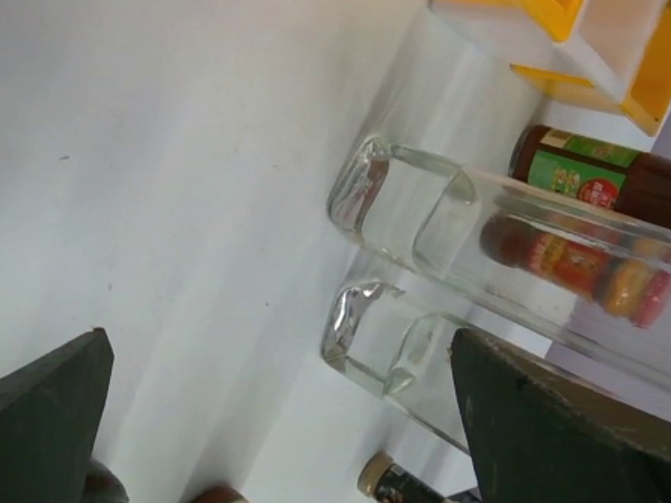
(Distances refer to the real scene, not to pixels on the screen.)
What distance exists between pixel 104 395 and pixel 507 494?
9.5cm

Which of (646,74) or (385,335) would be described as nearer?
(385,335)

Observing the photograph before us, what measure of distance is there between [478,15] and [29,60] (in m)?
0.21

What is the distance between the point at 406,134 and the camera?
1.129ft

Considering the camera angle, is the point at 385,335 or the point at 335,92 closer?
the point at 335,92

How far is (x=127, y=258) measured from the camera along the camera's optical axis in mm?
223

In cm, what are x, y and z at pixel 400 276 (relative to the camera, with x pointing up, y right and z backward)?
(-1.7, 4.3, -40.4)

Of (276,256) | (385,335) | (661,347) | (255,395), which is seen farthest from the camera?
(385,335)

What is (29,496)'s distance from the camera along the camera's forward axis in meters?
0.10

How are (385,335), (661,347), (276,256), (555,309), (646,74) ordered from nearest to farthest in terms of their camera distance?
(661,347)
(555,309)
(276,256)
(385,335)
(646,74)

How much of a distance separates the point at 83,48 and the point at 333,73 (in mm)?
125

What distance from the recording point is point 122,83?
19.5cm

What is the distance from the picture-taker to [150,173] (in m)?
0.22

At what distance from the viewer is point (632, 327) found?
9.80 inches

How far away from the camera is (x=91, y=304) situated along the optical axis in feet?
0.71

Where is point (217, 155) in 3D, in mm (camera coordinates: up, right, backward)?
(39, -48, -240)

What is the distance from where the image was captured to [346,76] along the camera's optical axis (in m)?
0.28

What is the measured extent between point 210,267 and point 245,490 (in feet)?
0.56

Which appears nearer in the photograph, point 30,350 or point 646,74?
point 30,350

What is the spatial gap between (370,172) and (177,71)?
0.414ft

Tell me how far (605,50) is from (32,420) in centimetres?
35.0

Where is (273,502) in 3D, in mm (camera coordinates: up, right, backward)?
(-172, -42, -394)

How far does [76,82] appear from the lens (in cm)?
18.2
